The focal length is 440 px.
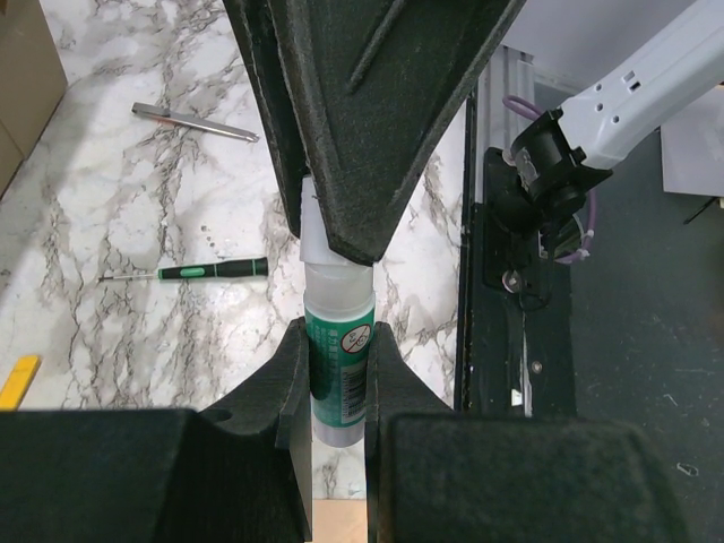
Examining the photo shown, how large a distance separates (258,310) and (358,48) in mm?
350

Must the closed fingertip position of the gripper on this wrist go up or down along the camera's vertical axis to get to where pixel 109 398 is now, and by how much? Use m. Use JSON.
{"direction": "down", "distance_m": 0.080}

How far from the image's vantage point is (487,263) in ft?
1.645

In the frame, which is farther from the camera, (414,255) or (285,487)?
(414,255)

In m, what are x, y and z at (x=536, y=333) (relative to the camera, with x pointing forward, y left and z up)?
(0.488, -0.189, -0.062)

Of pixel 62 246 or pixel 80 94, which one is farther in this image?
pixel 80 94

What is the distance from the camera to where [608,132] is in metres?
0.375

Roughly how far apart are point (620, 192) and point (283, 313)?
0.499 metres

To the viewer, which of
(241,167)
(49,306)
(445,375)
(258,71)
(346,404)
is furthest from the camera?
(241,167)

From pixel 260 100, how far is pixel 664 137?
771 mm

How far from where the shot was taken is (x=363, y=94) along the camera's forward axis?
0.096m

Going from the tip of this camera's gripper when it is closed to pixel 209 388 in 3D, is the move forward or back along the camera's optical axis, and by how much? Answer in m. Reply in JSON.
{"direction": "forward", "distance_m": 0.233}

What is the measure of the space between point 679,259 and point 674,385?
0.183 m

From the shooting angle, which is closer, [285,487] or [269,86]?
[285,487]

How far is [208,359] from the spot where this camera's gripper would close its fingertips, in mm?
281

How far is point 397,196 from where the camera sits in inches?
4.01

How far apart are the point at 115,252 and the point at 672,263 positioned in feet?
2.184

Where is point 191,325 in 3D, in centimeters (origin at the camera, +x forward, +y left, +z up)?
(39.8, 15.7, -4.3)

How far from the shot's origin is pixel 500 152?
0.580 m

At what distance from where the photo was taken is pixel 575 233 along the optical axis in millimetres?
556

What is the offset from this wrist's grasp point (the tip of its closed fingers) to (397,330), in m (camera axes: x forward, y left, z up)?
(0.300, -0.039, -0.036)

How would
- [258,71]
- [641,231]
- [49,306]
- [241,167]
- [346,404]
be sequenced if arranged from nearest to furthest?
1. [346,404]
2. [258,71]
3. [49,306]
4. [241,167]
5. [641,231]

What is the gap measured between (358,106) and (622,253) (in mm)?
581

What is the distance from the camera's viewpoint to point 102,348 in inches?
14.63

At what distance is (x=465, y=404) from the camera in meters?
0.438

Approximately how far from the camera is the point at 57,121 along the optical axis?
1.448ft

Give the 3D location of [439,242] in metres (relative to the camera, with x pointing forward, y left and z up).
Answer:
(0.505, -0.084, 0.039)
